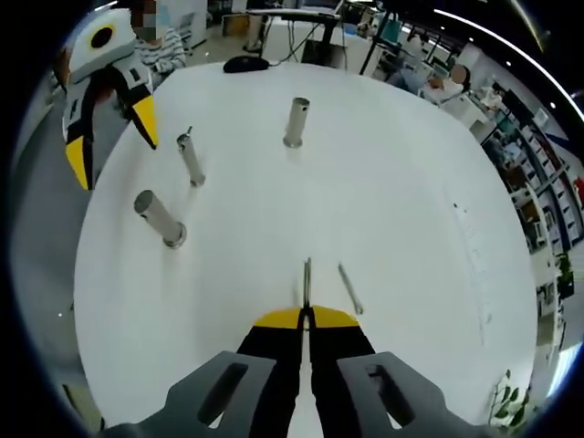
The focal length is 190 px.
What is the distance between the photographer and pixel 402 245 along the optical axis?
0.204m

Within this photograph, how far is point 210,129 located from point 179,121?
0.067 metres

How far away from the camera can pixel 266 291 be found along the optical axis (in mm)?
156

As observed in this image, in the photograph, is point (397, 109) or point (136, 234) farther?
point (397, 109)

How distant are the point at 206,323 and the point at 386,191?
0.827 feet

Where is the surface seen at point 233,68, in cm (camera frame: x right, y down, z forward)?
(-15.8, -35.0, 31.8)

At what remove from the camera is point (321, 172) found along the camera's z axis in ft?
0.744

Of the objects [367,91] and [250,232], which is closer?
[250,232]

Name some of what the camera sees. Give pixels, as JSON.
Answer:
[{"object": "held cotter pin", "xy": [307, 278]}]

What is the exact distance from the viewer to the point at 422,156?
304 mm

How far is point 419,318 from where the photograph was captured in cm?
16.8

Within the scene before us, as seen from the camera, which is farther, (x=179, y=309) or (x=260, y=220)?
(x=260, y=220)

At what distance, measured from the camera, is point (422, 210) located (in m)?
0.238

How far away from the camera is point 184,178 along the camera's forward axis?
18.7cm

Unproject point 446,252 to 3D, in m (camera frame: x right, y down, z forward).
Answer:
(0.205, 0.043, 0.216)

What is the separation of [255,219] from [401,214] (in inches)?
7.01

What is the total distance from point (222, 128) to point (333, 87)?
0.284 meters

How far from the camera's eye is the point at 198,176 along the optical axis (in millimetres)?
176
